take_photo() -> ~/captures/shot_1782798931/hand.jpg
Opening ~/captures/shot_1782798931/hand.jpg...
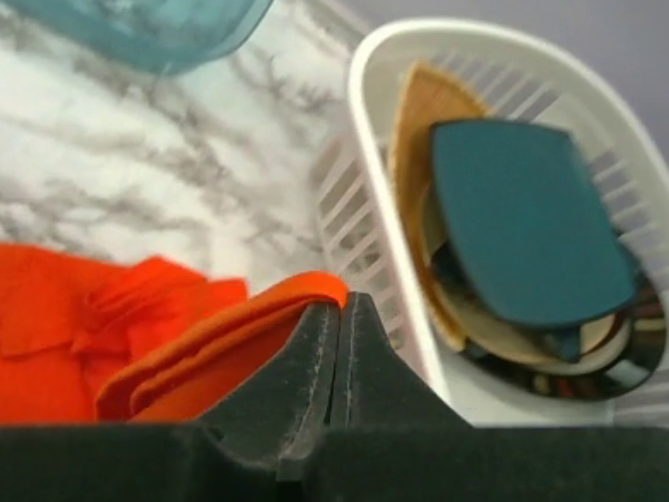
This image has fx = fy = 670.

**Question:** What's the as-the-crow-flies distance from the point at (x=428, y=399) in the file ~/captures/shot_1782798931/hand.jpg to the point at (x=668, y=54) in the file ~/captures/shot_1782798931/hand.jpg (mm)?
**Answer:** 640 millimetres

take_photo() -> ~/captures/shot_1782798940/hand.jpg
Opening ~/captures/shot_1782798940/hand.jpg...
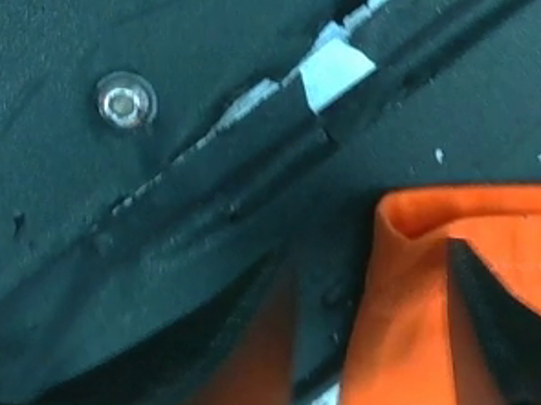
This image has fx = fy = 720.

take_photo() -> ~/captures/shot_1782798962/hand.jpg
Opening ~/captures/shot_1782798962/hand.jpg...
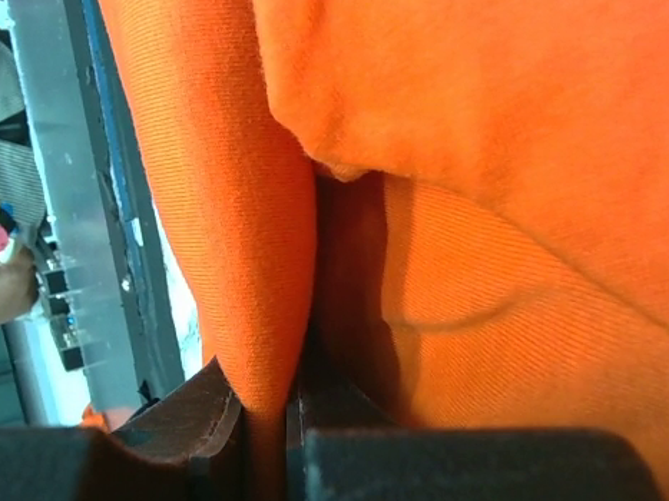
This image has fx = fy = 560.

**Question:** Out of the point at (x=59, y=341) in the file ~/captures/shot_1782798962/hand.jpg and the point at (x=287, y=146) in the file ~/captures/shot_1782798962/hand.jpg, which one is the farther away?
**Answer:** The point at (x=59, y=341) in the file ~/captures/shot_1782798962/hand.jpg

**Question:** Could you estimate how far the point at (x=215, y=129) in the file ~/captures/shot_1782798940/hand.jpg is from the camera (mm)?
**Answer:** 149 millimetres

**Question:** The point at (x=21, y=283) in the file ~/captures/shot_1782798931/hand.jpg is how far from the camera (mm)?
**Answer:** 492 millimetres

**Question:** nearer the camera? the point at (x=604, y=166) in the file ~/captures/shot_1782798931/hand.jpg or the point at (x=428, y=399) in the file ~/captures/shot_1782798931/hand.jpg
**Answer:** The point at (x=428, y=399) in the file ~/captures/shot_1782798931/hand.jpg

